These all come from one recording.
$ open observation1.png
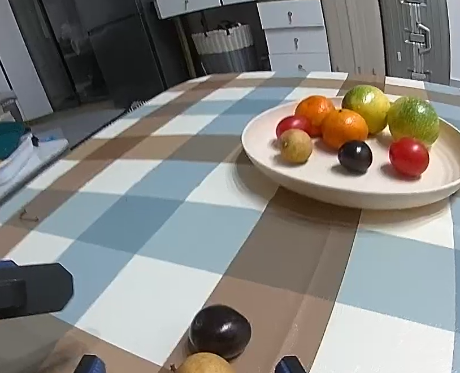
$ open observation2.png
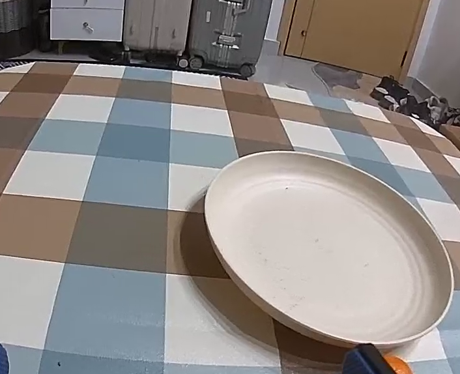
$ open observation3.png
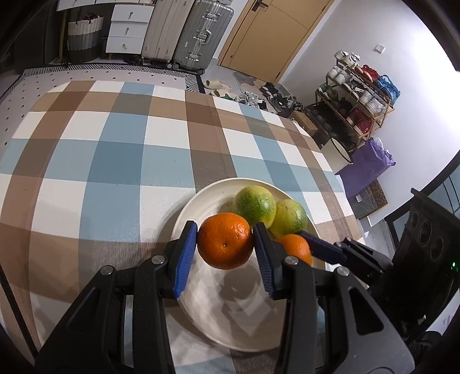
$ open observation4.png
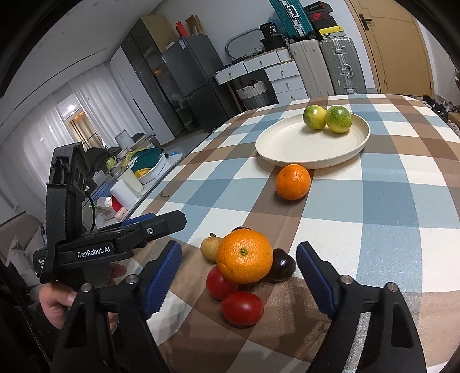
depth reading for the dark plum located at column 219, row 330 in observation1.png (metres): 0.14
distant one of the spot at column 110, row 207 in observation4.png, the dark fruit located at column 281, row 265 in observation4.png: spot at column 110, row 207 in observation4.png
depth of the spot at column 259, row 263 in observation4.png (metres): 0.11
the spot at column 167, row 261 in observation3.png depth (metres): 0.08
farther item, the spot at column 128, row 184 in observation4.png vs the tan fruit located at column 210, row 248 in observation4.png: spot at column 128, row 184 in observation4.png
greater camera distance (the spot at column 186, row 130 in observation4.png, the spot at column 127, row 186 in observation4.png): spot at column 186, row 130 in observation4.png
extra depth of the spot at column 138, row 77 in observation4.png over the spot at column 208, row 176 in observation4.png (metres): 1.85
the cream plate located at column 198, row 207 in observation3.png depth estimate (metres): 0.18
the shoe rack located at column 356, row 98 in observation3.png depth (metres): 1.04
